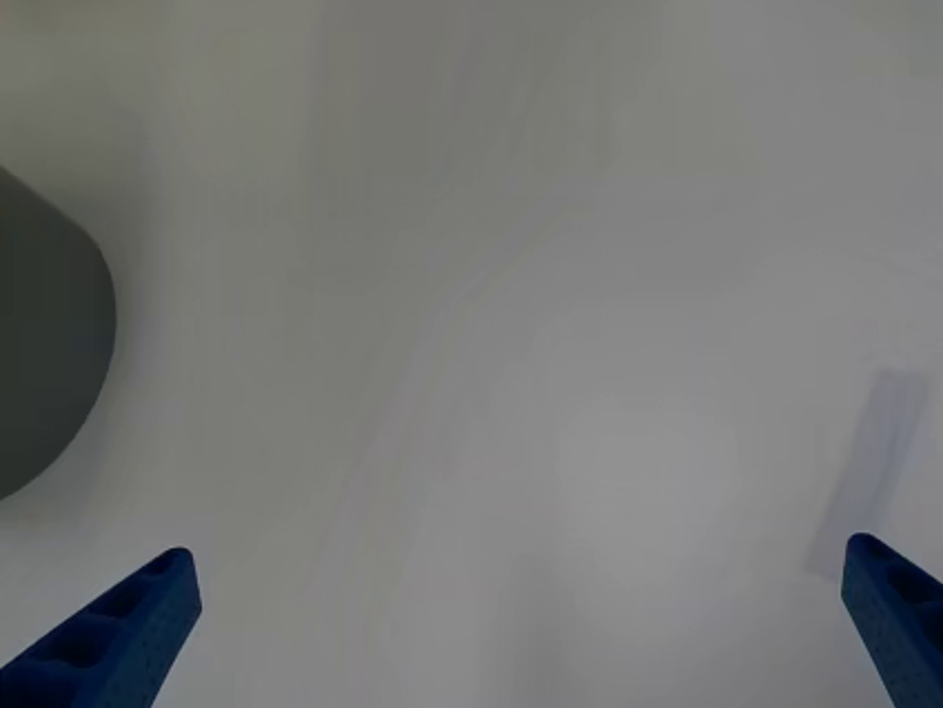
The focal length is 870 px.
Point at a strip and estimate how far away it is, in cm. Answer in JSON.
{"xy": [884, 440], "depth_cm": 32.2}
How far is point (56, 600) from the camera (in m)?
0.375
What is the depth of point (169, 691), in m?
0.345
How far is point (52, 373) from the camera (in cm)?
36.5
